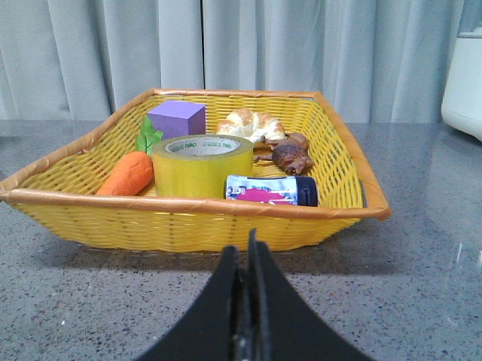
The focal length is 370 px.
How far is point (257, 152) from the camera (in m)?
0.52
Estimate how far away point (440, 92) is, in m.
0.73
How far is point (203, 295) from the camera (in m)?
0.08
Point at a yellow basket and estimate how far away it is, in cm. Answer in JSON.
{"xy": [189, 221], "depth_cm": 26.7}
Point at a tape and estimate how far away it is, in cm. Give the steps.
Pixel: (202, 165)
Edges: (153, 164), (252, 167)
Size in pixels = √((252 − 153)² + (167 − 164)²) = 99 px
Actual size ≈ 10.4 cm
Distance = focal length × actual size / size in pixels = 370 × 10.4 / 99 = 38.9 cm
